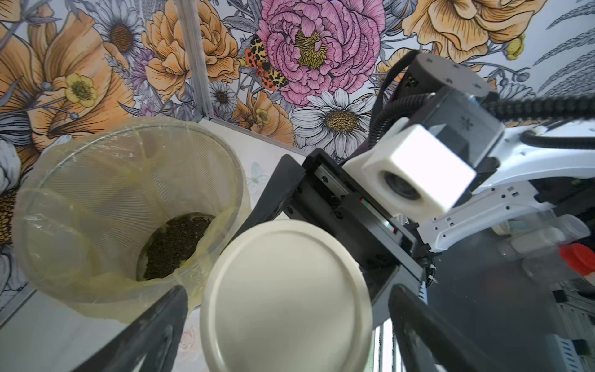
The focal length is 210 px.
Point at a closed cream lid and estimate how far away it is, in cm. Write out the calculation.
Pixel: (286, 296)
Opposite edges: (204, 296), (369, 296)
Size in the image = 369 - 204 = 165 px
Physical size ≈ 7.3 cm
Distance from the camera = focal length * physical size / size in the image = 210 * 7.3 / 165 = 9.3 cm
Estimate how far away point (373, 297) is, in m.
0.125
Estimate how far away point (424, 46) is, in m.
0.499
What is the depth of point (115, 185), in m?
0.368
